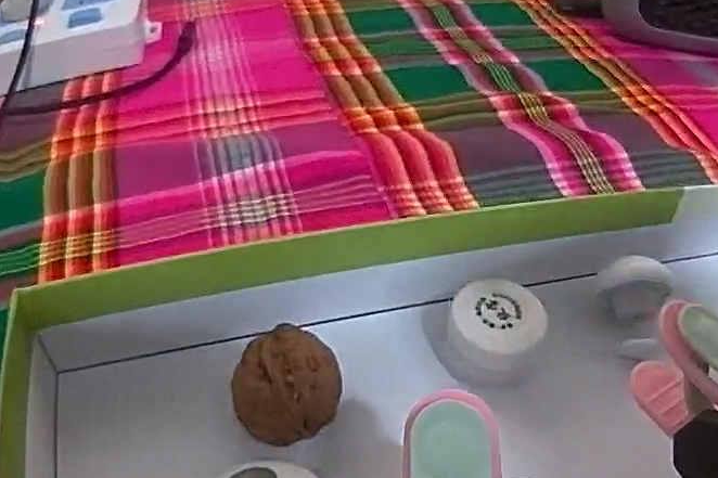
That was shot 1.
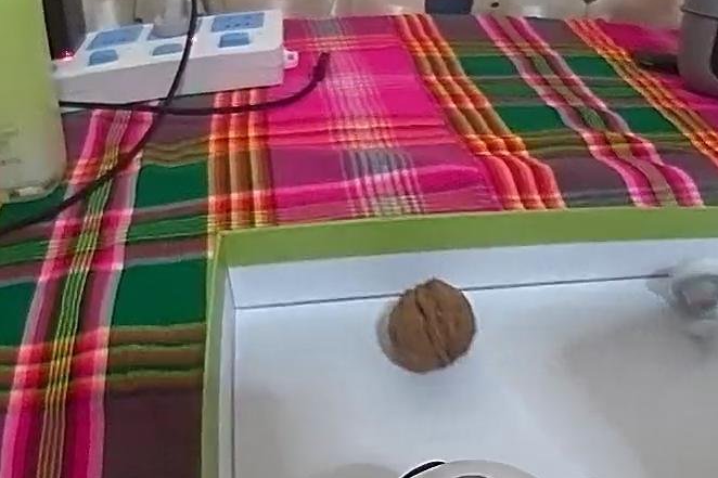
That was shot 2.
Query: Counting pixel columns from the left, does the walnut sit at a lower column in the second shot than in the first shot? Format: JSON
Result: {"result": "no"}
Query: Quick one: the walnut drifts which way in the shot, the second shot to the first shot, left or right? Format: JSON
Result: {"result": "left"}
